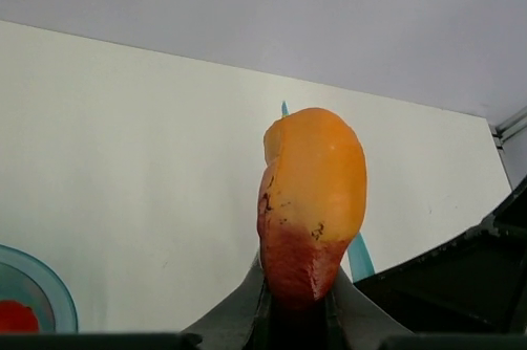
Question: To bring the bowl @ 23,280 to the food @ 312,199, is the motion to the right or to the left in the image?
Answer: right

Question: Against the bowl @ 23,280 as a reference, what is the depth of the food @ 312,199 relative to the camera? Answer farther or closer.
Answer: closer

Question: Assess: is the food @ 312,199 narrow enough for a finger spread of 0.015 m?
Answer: No.

